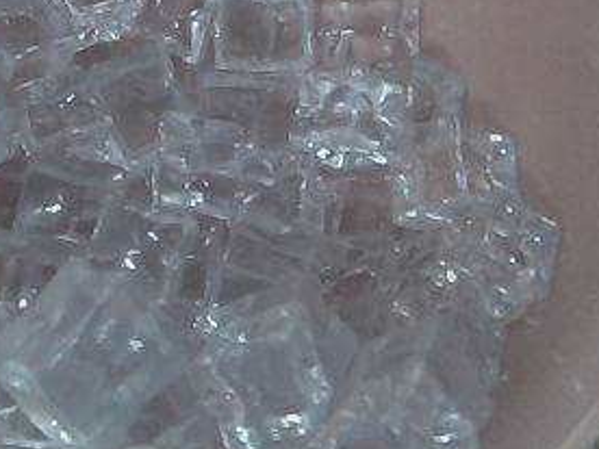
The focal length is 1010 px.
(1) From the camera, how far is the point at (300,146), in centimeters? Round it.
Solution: Its depth is about 22 cm.
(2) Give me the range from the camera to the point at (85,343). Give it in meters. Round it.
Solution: 0.17 m from the camera.
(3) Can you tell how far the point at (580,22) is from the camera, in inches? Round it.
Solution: I'd estimate 9 in.
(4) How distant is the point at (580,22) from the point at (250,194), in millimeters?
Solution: Around 80 mm, point to point.
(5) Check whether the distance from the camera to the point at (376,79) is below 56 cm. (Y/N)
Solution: Y
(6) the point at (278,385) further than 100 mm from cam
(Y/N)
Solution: Y
